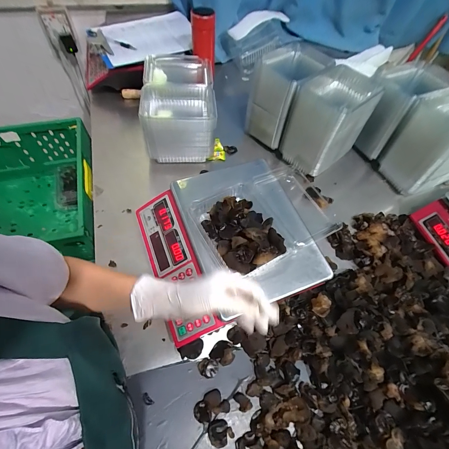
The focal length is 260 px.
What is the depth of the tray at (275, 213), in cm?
50.2
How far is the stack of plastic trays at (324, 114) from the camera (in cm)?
67.9
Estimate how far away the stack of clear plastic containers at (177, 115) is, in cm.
72.2
